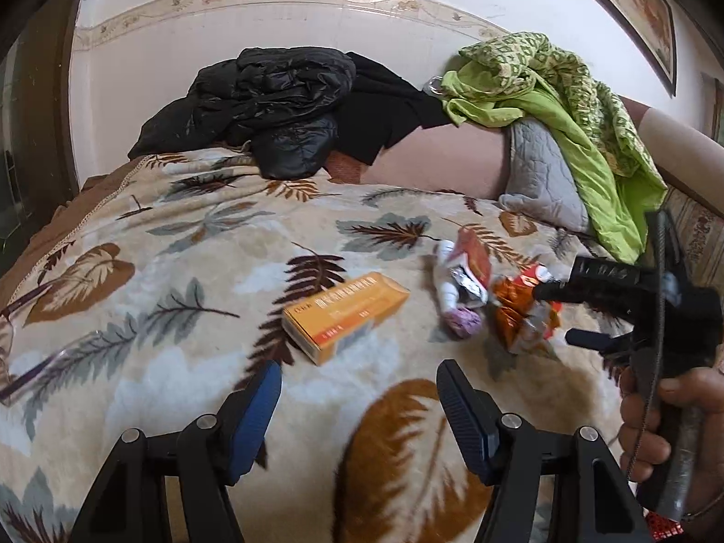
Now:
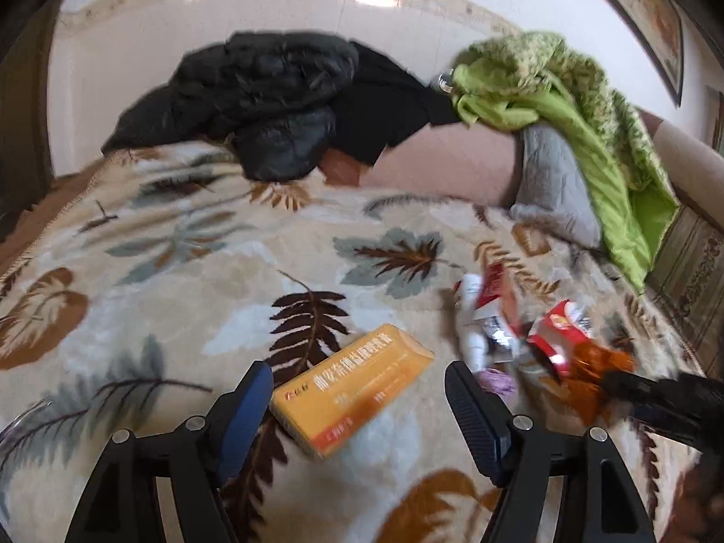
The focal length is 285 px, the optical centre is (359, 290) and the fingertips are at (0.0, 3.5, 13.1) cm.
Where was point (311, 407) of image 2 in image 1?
[313, 317]
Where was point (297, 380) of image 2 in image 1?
[303, 301]
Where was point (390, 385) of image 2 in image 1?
[372, 307]
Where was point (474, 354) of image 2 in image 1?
[447, 298]
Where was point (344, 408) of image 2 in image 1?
[337, 319]
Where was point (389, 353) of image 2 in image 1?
[373, 289]
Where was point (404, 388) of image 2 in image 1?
[386, 315]
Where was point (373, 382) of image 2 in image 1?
[360, 305]
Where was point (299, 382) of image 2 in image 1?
[305, 302]
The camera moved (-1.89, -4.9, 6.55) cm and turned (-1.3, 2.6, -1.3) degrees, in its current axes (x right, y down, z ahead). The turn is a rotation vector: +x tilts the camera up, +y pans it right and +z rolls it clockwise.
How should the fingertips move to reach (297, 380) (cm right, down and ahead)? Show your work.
Same point in image 1: (303, 301)
Lens distortion: small
Corrected for the turn = (303, 301) rotated by (1.3, -2.6, 1.3) degrees = (289, 293)
Parallax in y = 293 - 380 = -87 px
Pixels from centre = 293 - 290 = 3 px
Depth = (focal length * move down - pixels from centre * move ahead) / parallax = (285 * (-4.9) - 3 * 6.55) / (-87) = (-1396.5 - 19.65) / (-87) = -1416.15 / (-87) = 16.3 cm
Right of the camera: about -3.8 cm
Down from the camera: about 5.5 cm
From the fingertips = (right, down, depth) - fingertips = (-3.8, 5.5, 16.3) - (0.0, 3.5, 13.1) = (-3.8, 2.0, 3.2) cm
Between the fingers? no
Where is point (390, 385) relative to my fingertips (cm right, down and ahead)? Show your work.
Same point in image 1: (372, 307)
Lens distortion: small
Corrected for the turn = (372, 307) rotated by (1.3, -2.6, 1.3) degrees = (359, 301)
Parallax in y = 301 - 385 = -84 px
Pixels from centre = 301 - 290 = 11 px
Depth = (focal length * move down - pixels from centre * move ahead) / parallax = (285 * (-4.9) - 11 * 6.55) / (-84) = (-1396.5 - 72.05) / (-84) = -1468.55 / (-84) = 17.5 cm
Right of the camera: about 2.0 cm
Down from the camera: about 6.1 cm
From the fingertips = (right, down, depth) - fingertips = (2.0, 6.1, 17.5) - (0.0, 3.5, 13.1) = (2.0, 2.6, 4.4) cm
Between the fingers? no
